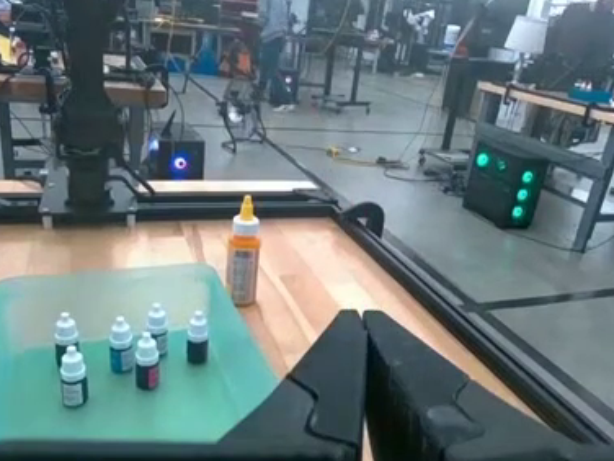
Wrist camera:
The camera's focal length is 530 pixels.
[request] Can you tell me whether pixel <546, 12> or the orange-bodied bottle located at <244, 254> is closer to the camera?
[reply] The orange-bodied bottle located at <244, 254>.
[request] Ranking pixel <492, 218> and pixel <578, 368> by distance from the camera, which comes out farther?
[reply] Pixel <492, 218>.
[request] Is pixel <288, 252> out past 1 foot from the camera?
[reply] Yep.
